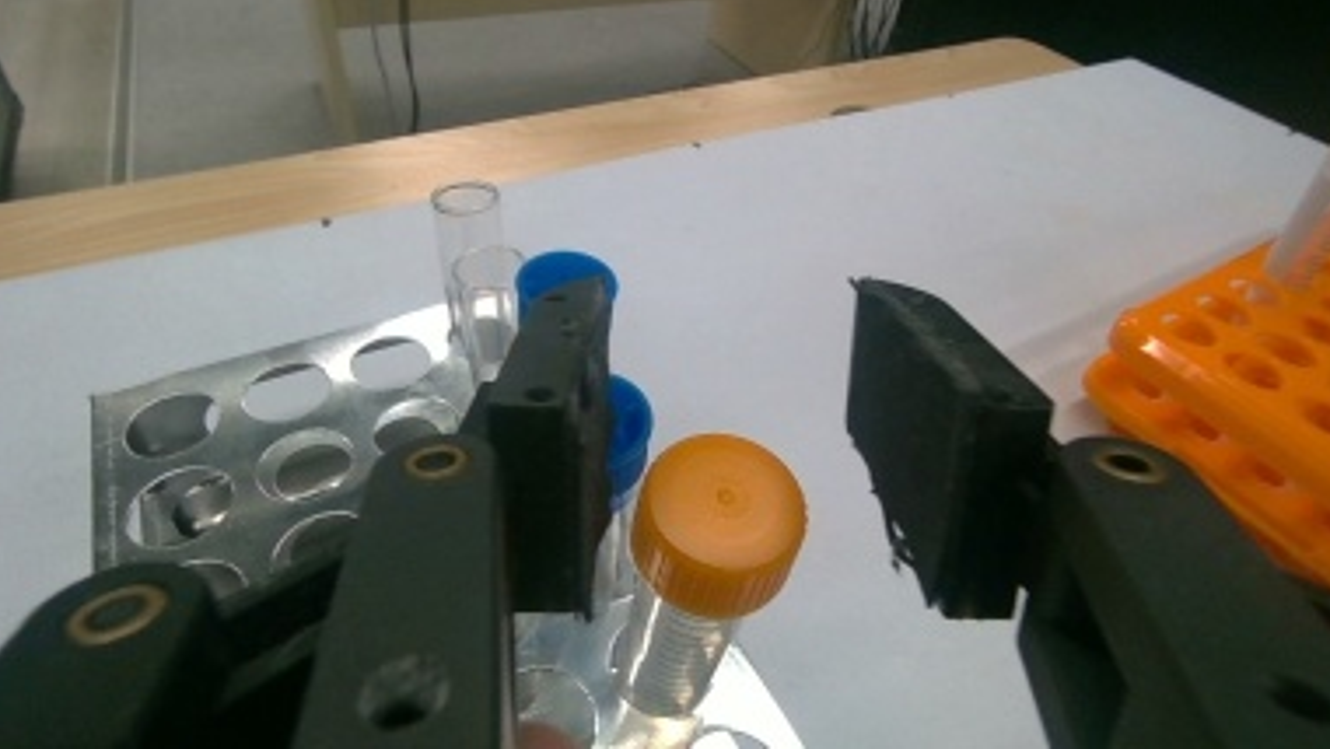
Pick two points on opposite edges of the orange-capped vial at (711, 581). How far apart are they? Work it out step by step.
Physical span ≈ 1.6 cm
Endpoints: (636, 560), (768, 597)
Span in the image = √((768 − 636)² + (597 − 560)²) = 137 px
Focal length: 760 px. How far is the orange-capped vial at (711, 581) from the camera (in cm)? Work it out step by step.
Distance = focal length × physical span / span in the image = 760 × 1.6 / 137 = 8.9 cm
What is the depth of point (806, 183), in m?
0.406
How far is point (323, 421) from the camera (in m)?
0.167
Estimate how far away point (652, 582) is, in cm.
8.4
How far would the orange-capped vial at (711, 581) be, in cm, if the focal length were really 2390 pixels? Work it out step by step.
Distance = focal length × physical span / span in the image = 2390 × 1.6 / 137 = 27.9 cm
